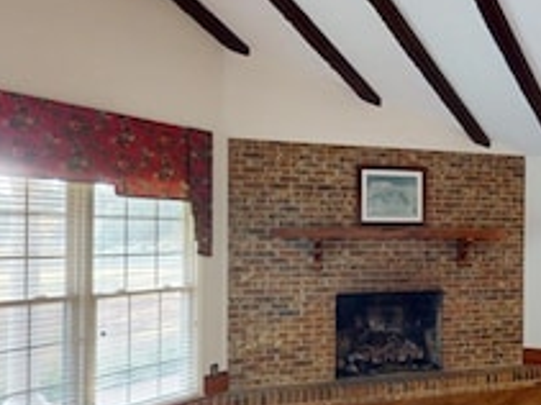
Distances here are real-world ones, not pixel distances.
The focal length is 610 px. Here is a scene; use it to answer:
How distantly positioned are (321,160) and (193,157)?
1.14 m

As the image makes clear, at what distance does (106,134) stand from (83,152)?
0.22 m

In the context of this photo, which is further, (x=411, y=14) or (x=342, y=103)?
(x=342, y=103)

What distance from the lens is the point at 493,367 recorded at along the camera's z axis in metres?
5.82

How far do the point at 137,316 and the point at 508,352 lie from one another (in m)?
3.45

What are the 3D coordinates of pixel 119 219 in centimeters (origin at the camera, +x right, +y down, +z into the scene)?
(-101, 14, 522)

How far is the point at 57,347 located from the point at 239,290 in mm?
1470

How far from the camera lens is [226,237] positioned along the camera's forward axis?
581 cm

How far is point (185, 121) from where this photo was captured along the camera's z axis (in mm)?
5557

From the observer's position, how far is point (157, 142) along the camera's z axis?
5237 millimetres

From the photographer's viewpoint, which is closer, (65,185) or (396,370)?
(65,185)

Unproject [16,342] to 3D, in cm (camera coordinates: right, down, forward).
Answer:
(-149, 91, 468)

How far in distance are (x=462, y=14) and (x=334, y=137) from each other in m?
1.93

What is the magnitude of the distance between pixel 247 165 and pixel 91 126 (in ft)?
4.66

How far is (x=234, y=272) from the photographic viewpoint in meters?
5.80

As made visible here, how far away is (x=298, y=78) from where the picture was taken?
19.4 ft

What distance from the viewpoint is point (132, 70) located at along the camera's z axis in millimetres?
5205

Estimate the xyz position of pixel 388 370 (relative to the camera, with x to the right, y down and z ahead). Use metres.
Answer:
(1.16, 1.65, 5.92)

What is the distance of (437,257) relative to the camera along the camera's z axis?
5935mm

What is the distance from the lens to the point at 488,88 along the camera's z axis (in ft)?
16.7
